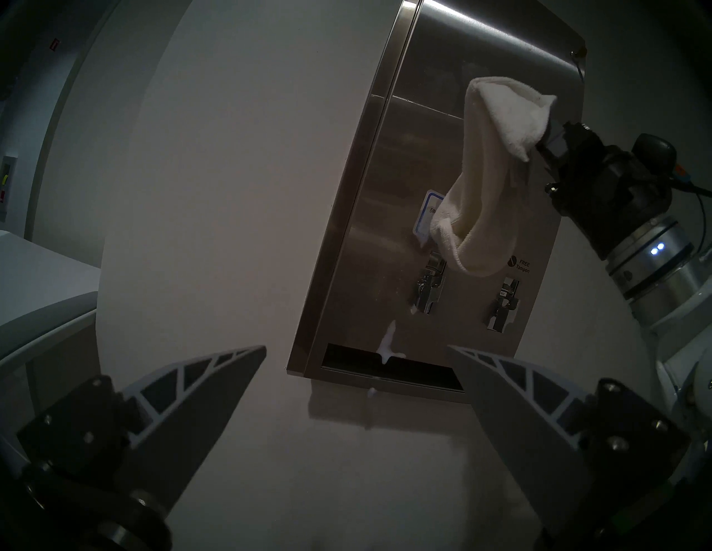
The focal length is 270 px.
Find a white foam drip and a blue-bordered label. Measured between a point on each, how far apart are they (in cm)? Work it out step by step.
White foam drip: pixel (389, 343), depth ≈ 34.8 cm
Blue-bordered label: pixel (425, 212), depth ≈ 32.7 cm
Difference in the image plane ≈ 17.1 cm
Depth difference = 34.8 - 32.7 = 2.1 cm
Straight-line distance = √(difference in the image plane² + depth difference²) = √(17.1² + 2.1²) = 17.2 cm
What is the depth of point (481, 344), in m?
0.378
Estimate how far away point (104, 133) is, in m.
0.486
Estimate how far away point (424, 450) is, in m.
0.469
